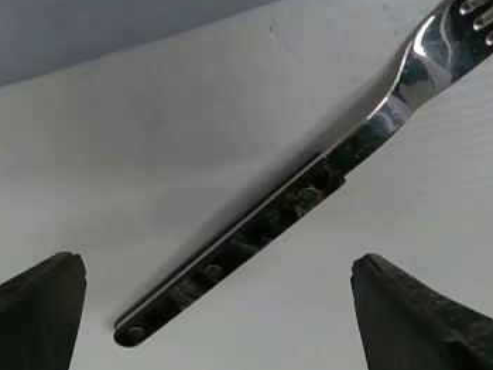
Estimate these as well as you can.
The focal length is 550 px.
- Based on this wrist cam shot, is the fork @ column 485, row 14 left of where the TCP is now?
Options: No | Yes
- No
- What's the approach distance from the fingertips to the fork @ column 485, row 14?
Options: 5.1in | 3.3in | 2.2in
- 2.2in
